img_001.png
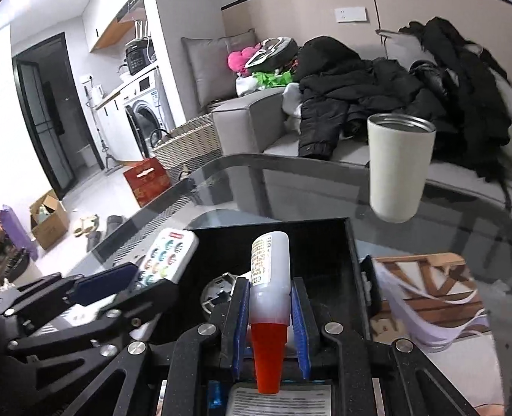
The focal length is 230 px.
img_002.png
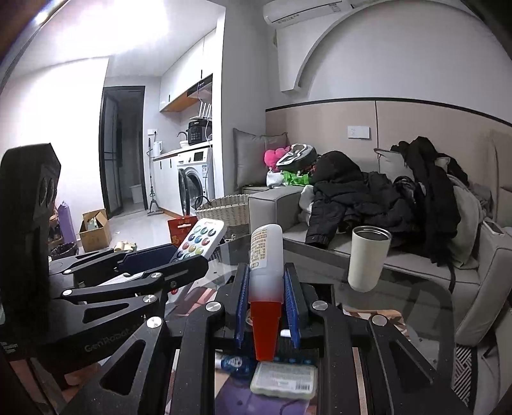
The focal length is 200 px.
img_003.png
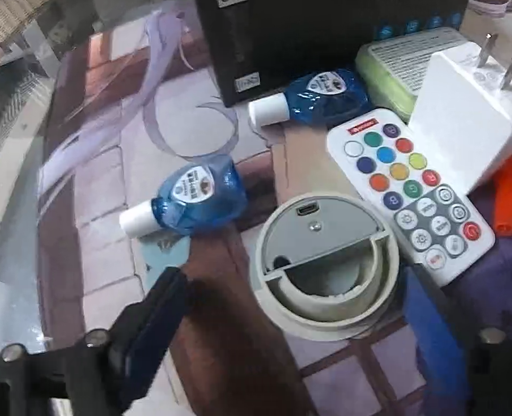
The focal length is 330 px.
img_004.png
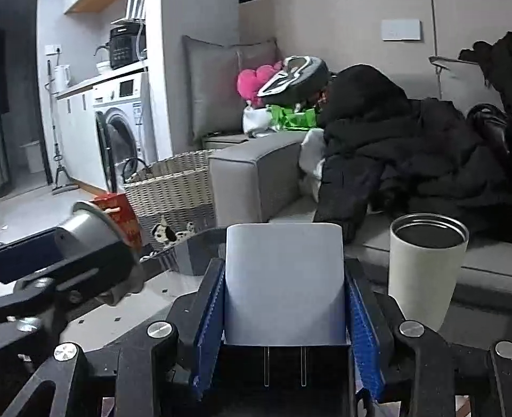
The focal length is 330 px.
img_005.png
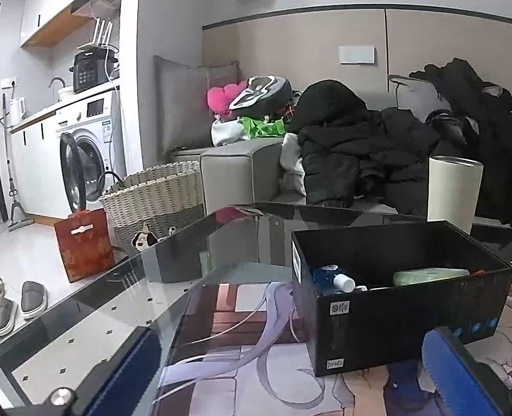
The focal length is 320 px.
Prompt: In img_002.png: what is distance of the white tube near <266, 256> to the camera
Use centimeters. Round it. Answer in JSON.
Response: {"estimate_cm": 11}

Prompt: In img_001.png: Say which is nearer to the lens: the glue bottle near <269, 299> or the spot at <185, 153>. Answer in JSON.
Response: {"estimate": "glue bottle near <269, 299>"}

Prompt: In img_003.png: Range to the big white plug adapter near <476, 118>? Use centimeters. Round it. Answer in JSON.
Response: {"estimate_cm": 9}

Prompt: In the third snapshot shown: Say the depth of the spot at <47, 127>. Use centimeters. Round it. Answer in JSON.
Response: {"estimate_cm": 18}

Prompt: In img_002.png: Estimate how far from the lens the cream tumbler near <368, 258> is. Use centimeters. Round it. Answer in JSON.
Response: {"estimate_cm": 33}

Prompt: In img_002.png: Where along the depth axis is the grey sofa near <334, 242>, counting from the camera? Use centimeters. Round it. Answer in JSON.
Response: {"estimate_cm": 79}

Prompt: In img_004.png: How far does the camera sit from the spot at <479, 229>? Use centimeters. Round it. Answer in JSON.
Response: {"estimate_cm": 60}

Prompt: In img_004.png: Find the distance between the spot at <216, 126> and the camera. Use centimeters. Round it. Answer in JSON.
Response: {"estimate_cm": 145}

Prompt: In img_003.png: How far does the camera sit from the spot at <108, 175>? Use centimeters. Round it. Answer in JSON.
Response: {"estimate_cm": 16}

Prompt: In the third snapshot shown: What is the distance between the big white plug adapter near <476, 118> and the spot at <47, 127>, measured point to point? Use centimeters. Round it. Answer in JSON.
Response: {"estimate_cm": 24}

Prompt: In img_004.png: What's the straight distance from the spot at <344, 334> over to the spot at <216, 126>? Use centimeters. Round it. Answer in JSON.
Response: {"estimate_cm": 143}

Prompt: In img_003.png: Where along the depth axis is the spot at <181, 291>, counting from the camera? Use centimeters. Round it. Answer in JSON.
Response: {"estimate_cm": 11}

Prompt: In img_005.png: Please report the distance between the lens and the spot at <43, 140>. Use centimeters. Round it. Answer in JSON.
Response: {"estimate_cm": 185}

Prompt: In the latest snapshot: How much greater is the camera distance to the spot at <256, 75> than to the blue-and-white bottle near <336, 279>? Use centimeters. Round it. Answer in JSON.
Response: {"estimate_cm": 130}

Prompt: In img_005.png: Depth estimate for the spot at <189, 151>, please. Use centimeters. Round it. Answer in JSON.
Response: {"estimate_cm": 142}

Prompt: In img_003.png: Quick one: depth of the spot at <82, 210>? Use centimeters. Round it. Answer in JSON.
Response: {"estimate_cm": 15}

